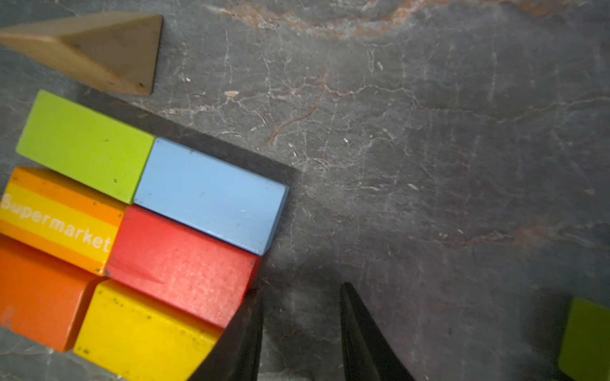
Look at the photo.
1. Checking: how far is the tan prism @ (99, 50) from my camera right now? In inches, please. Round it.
3 inches
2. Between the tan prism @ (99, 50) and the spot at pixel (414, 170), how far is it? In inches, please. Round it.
5 inches
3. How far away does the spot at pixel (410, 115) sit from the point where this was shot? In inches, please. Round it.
4 inches
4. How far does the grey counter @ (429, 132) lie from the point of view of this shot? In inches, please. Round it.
4 inches
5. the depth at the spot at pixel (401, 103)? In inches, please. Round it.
4 inches
